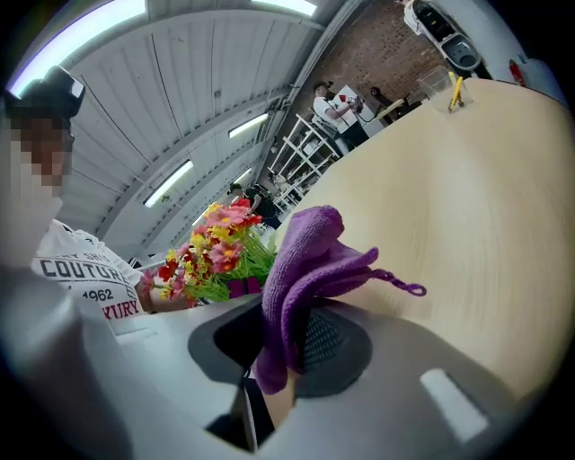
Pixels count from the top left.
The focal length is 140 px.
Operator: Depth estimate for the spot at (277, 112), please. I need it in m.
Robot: roughly 3.38 metres
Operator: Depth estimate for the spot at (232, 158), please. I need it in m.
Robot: roughly 4.18 metres
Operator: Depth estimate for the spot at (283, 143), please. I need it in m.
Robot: roughly 4.45 metres
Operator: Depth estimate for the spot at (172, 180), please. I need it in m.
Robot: roughly 2.08 metres
